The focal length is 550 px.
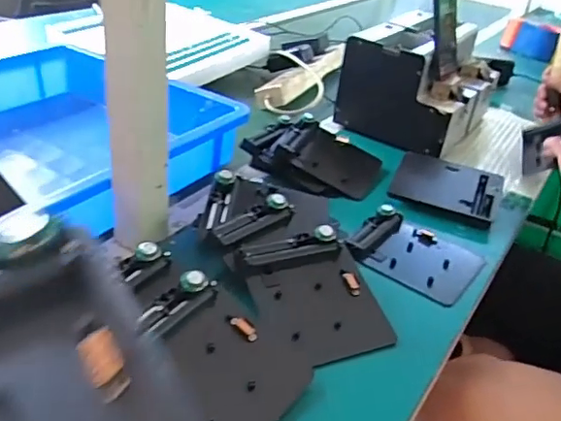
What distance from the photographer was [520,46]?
1444mm

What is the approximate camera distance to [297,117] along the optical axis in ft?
2.580

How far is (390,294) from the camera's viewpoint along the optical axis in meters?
0.553

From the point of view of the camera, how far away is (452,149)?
889 millimetres

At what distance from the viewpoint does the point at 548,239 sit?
1180 millimetres

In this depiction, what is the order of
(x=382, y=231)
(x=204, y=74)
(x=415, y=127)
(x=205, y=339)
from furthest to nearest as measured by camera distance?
(x=204, y=74) > (x=415, y=127) > (x=382, y=231) > (x=205, y=339)

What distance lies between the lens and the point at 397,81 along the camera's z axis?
81.0 centimetres

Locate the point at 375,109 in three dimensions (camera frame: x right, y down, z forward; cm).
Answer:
(14.4, -15.5, 84.4)

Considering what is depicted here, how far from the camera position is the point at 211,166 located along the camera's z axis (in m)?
0.694

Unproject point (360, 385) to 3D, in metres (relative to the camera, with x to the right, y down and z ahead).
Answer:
(0.063, 0.139, 0.438)

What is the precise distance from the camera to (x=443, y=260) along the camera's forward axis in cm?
60.4

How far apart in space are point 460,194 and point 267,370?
397mm

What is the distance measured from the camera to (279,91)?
0.915 meters

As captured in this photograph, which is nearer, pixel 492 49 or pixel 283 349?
pixel 283 349

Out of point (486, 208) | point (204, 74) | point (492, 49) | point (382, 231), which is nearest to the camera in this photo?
point (382, 231)

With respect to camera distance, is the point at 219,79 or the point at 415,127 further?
the point at 219,79

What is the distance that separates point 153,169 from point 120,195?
0.043 m

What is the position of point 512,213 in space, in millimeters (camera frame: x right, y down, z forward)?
(309, 5, 734)

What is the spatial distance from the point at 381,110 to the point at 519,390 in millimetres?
430

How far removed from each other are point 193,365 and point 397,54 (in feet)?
1.843

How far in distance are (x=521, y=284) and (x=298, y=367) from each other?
0.623 metres

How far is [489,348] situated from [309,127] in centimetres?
48.6

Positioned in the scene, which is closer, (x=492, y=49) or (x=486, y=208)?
(x=486, y=208)
